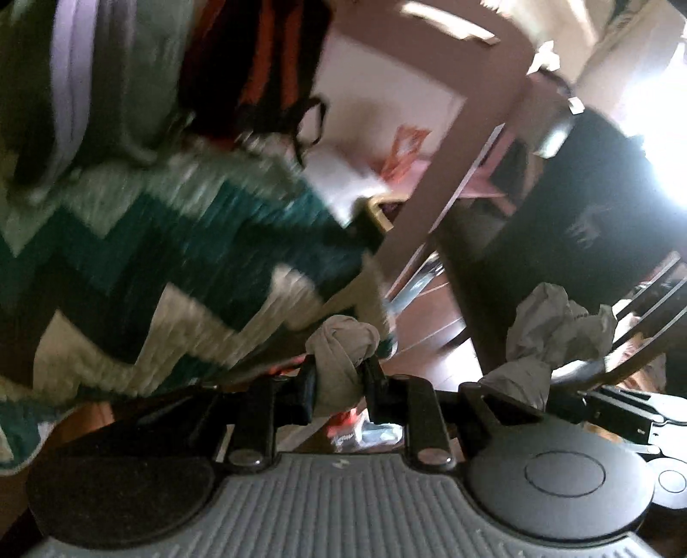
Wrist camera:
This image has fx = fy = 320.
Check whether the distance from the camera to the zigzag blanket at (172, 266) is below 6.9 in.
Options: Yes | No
No
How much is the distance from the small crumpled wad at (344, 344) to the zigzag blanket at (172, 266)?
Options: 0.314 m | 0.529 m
0.314 m
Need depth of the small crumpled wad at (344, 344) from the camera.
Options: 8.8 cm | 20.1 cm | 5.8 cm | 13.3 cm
13.3 cm
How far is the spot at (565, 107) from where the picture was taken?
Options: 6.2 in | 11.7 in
11.7 in
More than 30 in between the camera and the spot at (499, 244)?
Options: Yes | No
No
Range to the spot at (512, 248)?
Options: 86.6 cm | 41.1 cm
41.1 cm
